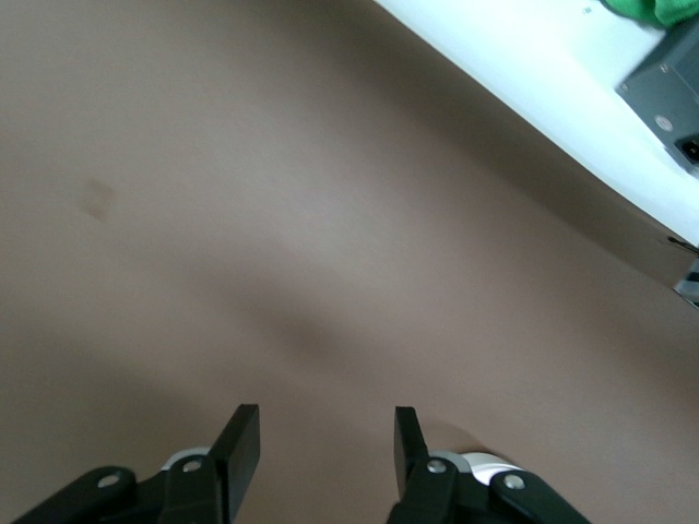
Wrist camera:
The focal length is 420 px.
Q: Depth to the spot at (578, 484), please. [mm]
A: 411 mm
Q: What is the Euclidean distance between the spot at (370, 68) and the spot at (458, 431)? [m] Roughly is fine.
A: 0.34 m
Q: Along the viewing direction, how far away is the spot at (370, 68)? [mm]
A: 370 mm
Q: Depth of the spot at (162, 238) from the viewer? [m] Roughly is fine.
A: 0.36 m
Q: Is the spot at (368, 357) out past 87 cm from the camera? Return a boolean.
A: false
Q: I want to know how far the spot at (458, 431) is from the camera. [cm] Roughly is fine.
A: 40 cm
